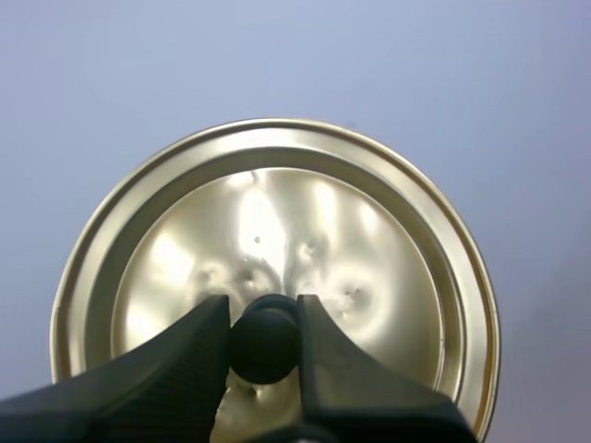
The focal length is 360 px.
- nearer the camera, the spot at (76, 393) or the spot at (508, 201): The spot at (76, 393)
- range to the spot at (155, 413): 0.068m
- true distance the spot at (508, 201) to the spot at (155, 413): 0.336m
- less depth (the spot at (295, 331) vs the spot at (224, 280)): The spot at (295, 331)
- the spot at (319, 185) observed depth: 0.155m
